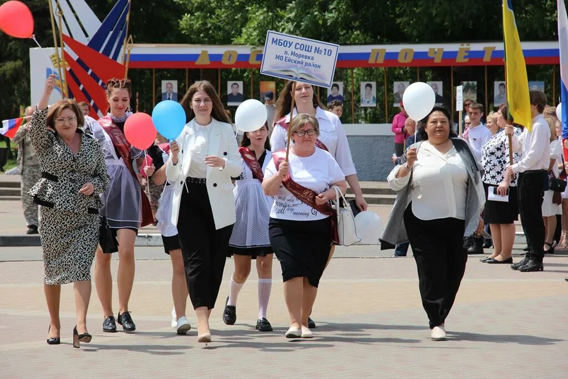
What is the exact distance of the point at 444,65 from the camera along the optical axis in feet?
157

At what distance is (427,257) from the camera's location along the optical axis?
48.1 feet

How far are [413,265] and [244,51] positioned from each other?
2691cm

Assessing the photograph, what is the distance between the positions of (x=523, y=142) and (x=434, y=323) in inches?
313

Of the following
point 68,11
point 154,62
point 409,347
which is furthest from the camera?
point 154,62

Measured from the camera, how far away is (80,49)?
3095 centimetres

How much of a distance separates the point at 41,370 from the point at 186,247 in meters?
2.18

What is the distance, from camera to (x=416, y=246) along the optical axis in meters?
14.8

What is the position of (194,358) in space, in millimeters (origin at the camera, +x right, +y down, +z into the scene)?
(-614, 1156, 13070)

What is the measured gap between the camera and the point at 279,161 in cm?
1455

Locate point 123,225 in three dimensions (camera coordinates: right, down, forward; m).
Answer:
(-1.28, 0.29, 15.30)

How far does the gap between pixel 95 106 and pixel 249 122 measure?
15338mm

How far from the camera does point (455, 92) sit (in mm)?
48531

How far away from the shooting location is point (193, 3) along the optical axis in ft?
234

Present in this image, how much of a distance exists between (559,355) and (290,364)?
186cm

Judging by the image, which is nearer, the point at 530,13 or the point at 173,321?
the point at 173,321

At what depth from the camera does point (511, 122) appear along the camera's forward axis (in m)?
22.0

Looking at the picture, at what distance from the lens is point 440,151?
585 inches

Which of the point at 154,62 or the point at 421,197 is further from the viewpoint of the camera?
the point at 154,62

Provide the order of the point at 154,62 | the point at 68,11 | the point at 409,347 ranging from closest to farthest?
the point at 409,347
the point at 68,11
the point at 154,62

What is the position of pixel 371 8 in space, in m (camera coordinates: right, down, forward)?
(2.53, -5.25, 55.19)

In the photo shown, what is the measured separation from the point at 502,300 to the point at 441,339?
360 cm
